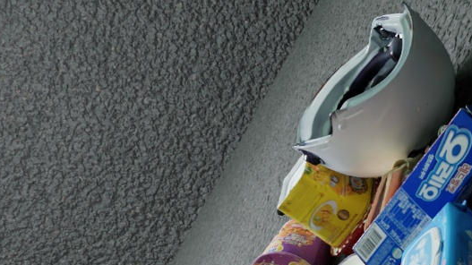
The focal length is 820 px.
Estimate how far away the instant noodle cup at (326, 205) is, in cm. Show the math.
Opposite edges: (281, 188), (366, 215)
Real size ≈ 12.5 cm
Size in the image = √((366 - 281)² + (215 - 188)²) = 89 px
Distance from the camera = focal length · real size / size in the image = 820 · 12.5 / 89 = 115.2 cm
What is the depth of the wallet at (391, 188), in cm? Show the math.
Opposite edges: (420, 155), (363, 231)
Real size ≈ 11.3 cm
Size in the image = √((420 - 363)² + (231 - 155)²) = 95 px
Distance from the camera = focal length · real size / size in the image = 820 · 11.3 / 95 = 97.5 cm
